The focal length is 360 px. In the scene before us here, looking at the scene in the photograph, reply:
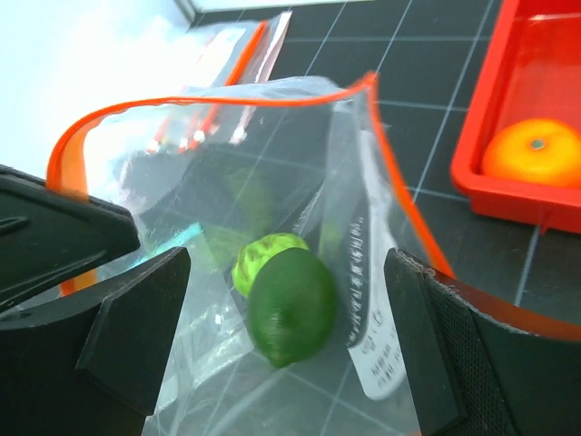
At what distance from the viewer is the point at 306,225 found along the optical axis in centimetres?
39.6

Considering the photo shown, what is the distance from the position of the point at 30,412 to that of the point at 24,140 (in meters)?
0.649

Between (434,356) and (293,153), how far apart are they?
37.0 cm

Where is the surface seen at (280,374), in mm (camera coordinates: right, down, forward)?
(-11, 148, 334)

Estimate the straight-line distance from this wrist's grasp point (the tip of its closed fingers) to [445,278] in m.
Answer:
0.064

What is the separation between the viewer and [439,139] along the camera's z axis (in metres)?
0.380

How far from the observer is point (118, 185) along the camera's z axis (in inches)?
21.57

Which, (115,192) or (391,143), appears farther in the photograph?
(115,192)

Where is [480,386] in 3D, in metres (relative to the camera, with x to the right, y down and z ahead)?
(0.041, 0.037, 0.076)

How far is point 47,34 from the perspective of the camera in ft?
1.823

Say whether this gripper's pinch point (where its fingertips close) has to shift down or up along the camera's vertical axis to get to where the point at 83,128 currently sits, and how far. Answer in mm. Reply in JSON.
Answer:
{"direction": "up", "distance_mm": 48}

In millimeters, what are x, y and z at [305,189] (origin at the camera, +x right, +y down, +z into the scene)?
(16, -33, 418)

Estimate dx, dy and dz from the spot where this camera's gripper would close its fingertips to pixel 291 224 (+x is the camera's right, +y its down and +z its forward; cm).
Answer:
(0.3, -1.0, 25.5)

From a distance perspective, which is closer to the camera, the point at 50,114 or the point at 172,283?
the point at 172,283

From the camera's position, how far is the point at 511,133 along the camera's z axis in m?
0.291

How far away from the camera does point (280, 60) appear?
0.542 meters

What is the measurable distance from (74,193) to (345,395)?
27.2cm

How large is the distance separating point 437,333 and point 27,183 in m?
0.134

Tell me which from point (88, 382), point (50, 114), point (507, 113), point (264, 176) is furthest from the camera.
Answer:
point (50, 114)

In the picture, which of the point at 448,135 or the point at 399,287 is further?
the point at 448,135

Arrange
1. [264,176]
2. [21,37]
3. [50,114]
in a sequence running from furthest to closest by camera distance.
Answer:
[50,114] → [21,37] → [264,176]

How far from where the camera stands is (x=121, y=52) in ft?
2.140

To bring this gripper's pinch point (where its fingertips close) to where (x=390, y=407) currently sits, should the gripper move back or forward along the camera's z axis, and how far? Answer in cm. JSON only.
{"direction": "forward", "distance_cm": 14.0}

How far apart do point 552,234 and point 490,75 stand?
0.477 ft

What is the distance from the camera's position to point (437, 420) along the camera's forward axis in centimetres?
9.9

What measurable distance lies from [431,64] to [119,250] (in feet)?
1.406

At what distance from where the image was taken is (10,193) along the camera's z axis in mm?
108
